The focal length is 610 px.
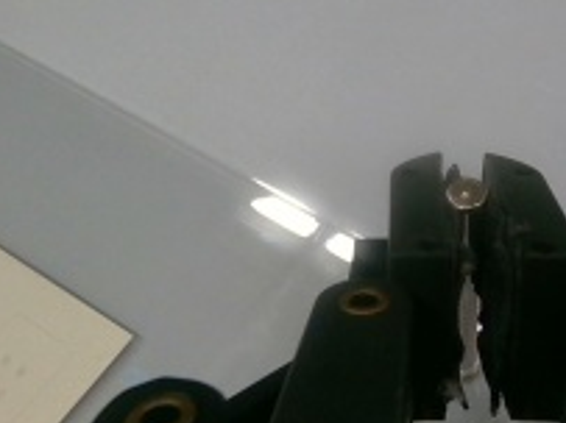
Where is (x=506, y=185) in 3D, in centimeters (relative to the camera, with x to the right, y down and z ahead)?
(3.4, -0.4, 8.9)

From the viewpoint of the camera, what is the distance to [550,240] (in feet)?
0.242

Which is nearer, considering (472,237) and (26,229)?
(472,237)

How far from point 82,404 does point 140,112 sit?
10.1 cm

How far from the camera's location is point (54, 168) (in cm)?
21.3

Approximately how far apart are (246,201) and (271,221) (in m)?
0.011

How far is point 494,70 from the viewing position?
0.629 feet

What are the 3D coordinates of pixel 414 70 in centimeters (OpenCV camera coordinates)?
(4.5, -4.8, 20.1)

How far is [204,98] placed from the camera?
0.217 m

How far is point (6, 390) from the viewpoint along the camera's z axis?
16.8 cm

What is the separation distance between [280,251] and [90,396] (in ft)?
0.188

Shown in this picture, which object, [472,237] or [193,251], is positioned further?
[193,251]

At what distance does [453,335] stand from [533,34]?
15.6 cm

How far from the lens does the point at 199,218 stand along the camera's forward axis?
185 mm

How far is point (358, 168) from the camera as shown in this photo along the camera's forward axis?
0.182 metres

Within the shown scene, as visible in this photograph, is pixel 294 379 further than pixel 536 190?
No

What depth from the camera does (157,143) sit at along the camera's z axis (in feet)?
0.686
